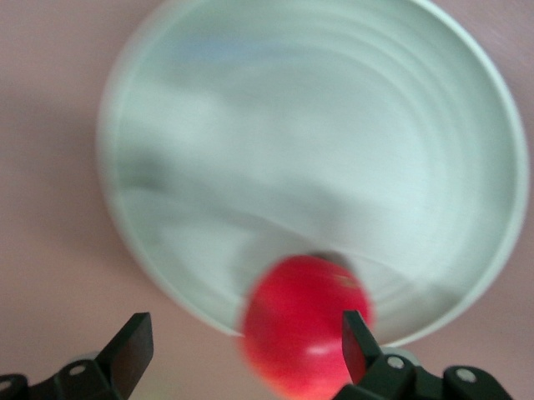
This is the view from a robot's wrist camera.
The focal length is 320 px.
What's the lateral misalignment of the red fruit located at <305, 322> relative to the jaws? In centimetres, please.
right by 2.8 centimetres

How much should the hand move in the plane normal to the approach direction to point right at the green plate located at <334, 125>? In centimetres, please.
right by 4.5 centimetres, up by 9.8 centimetres

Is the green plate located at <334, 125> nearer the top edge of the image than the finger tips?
yes

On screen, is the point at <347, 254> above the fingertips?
yes

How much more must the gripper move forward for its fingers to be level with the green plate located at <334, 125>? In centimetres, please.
approx. 1.8 centimetres

